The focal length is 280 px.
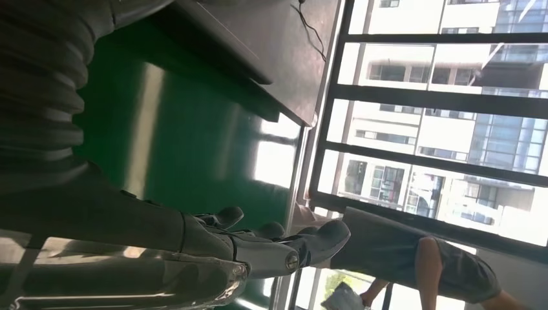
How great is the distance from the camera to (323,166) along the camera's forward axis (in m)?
2.213

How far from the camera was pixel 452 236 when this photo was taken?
6.321ft

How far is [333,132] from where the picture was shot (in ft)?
7.304

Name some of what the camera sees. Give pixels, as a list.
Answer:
- belt (168,135)
- person (413,258)
